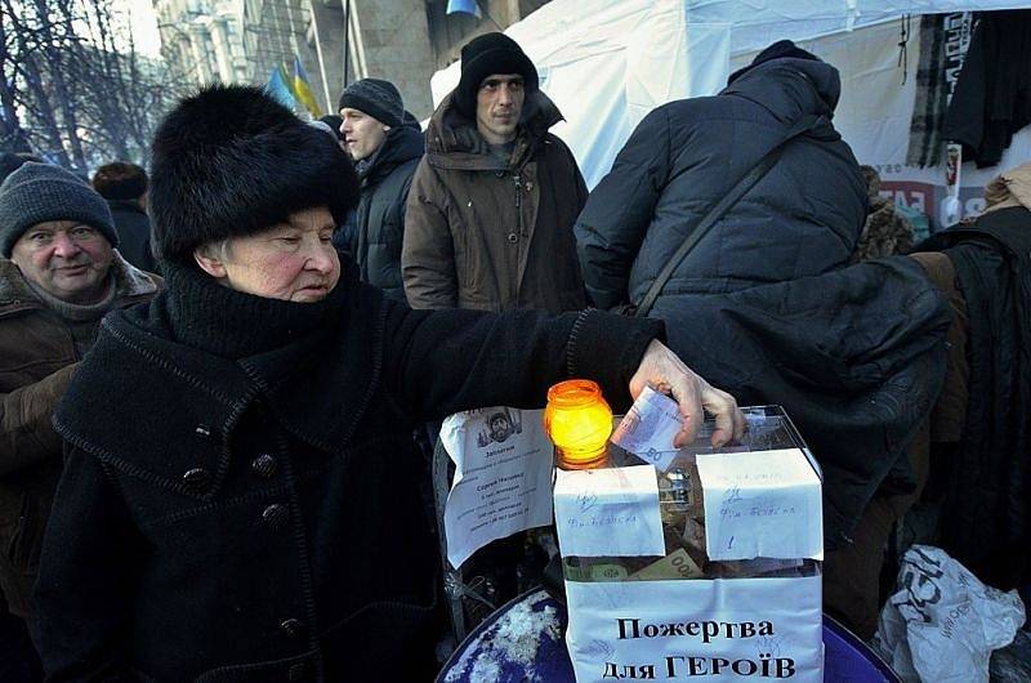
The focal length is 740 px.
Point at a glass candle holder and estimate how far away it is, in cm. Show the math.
Pixel: (578, 423)
Edges: (571, 379), (585, 468)
Apparent span = sqrt((585 - 571)^2 + (468 - 379)^2) = 90 px
True span: about 11.2 cm
Distance = focal length * true span / apparent span = 740 * 11.2 / 90 = 92.1 cm
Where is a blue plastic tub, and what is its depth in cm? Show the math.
Pixel: (557, 664)
Edges: (460, 644), (889, 668)
Apparent span = sqrt((889 - 460)^2 + (668 - 644)^2) = 430 px
True span: about 59.2 cm
Distance = focal length * true span / apparent span = 740 * 59.2 / 430 = 101.9 cm
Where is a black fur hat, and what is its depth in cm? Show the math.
Pixel: (240, 170)
Edges: (152, 183), (346, 155)
Apparent span = sqrt((346 - 152)^2 + (183 - 155)^2) = 196 px
True span: about 25.7 cm
Distance = focal length * true span / apparent span = 740 * 25.7 / 196 = 97.0 cm
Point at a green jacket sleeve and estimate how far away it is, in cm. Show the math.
Pixel: (428, 246)
Edges: (422, 160), (432, 307)
Apparent span = sqrt((432 - 422)^2 + (307 - 160)^2) = 147 px
True span: about 42.8 cm
Distance = focal length * true span / apparent span = 740 * 42.8 / 147 = 215.5 cm
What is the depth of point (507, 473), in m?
1.148
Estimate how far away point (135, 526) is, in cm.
104.1
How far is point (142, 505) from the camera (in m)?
1.003
